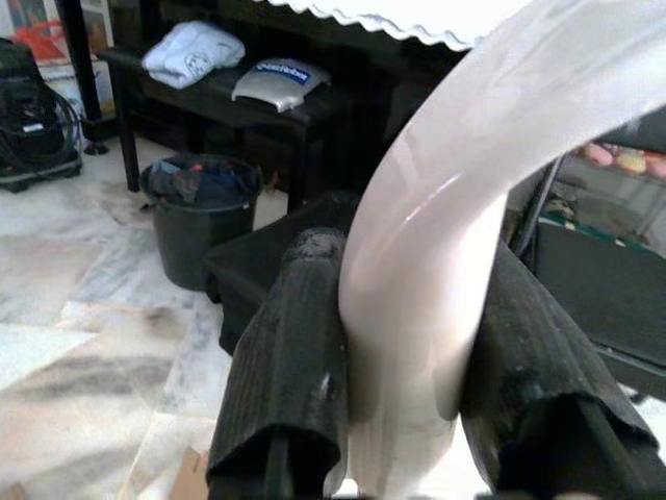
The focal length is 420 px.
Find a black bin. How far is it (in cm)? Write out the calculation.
Location: (188, 229)
Endpoints: (156, 232), (255, 204)
Size in pixels = √((255 − 156)² + (232 − 204)²) = 103 px
Actual size ≈ 23.4 cm
Depth = focal length × actual size ÷ size in pixels = 420 × 23.4 ÷ 103 = 95.4 cm
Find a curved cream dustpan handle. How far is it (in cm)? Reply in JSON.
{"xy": [567, 70], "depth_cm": 6.4}
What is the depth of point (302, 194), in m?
1.045
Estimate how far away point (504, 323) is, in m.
0.062
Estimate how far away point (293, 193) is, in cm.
104.8
